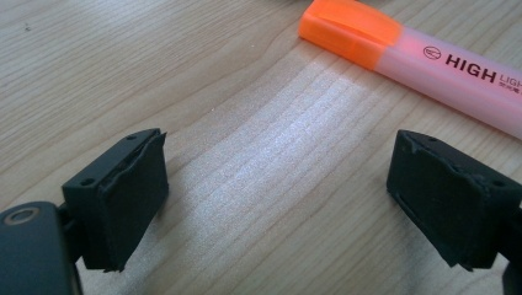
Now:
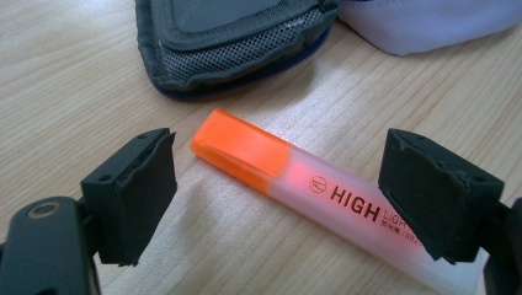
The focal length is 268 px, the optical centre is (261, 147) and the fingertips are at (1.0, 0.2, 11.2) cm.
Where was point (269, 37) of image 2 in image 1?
out of view
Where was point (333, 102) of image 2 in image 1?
[428, 1]
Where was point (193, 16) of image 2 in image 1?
out of view
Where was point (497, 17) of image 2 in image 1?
out of view
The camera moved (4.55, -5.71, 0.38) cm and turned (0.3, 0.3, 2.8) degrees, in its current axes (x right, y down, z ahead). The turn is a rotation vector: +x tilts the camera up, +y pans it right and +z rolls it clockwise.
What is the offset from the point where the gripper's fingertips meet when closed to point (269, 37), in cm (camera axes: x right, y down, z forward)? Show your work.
In image 1: out of view, so can't triangulate
Depth ≈ 12.6 cm
Right of the camera = (x - centre x) * depth / focal length = (269 - 261) * 12.6 / 268 = 0.4 cm
Down from the camera = (y - centre y) * depth / focal length = (37 - 147) * 12.6 / 268 = -5.2 cm
From the fingertips = (right, down, depth) - fingertips = (0.4, -5.2, 12.6) - (1.0, 0.2, 11.2) = (-0.6, -5.4, 1.4) cm
Would the fingertips close on that exact spot? no
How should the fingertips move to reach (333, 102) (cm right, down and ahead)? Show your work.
In image 1: (428, 1)
Lens distortion: small
With the camera's turn undone = (428, 1) rotated by (-0.3, -0.3, -2.8) degrees = (418, -5)
Disparity in y = -5 - 102 = -107 px
Pixels from centre = -5 - 147 = -152 px
Depth = (focal length * move down - pixels from centre * move ahead) / disparity = (268 * (-5.71) - (-152) * 0.38) / (-107) = (-1530.28 - (-57.76)) / (-107) = -1472.52 / (-107) = 13.8 cm
Right of the camera = (x - centre x) * depth / focal length = (333 - 261) * 13.8 / 268 = 3.7 cm
Down from the camera = (y - centre y) * depth / focal length = (102 - 147) * 13.8 / 268 = -2.3 cm
From the fingertips = (right, down, depth) - fingertips = (3.7, -2.3, 13.8) - (1.0, 0.2, 11.2) = (2.7, -2.5, 2.6) cm
Would the fingertips close on that exact spot? no
